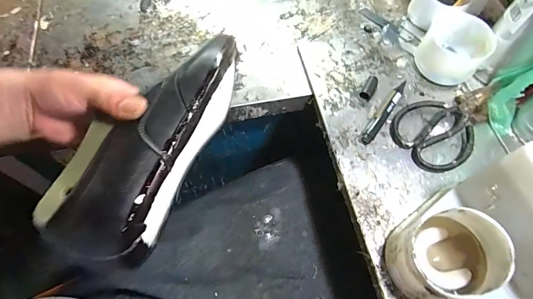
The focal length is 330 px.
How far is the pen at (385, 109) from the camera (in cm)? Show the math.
Edges: (405, 80), (362, 143)
Real size across the line of sight ≈ 11.0 cm
Size in pixels = sqrt((405 - 362)^2 + (143 - 80)^2) = 76 px
Distance = focal length * real size / size in pixels = 330 * 11.0 / 76 = 47.8 cm
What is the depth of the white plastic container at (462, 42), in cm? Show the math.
Edges: (477, 16), (436, 84)
Real size across the line of sight ≈ 12.0 cm
Size in pixels = sqrt((477 - 436)^2 + (84 - 16)^2) = 79 px
Distance = focal length * real size / size in pixels = 330 * 12.0 / 79 = 50.1 cm
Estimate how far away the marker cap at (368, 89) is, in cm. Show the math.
Edges: (376, 76), (363, 99)
Real size across the line of sight ≈ 4.0 cm
Size in pixels = sqrt((376 - 363)^2 + (99 - 76)^2) = 26 px
Distance = focal length * real size / size in pixels = 330 * 4.0 / 26 = 50.8 cm
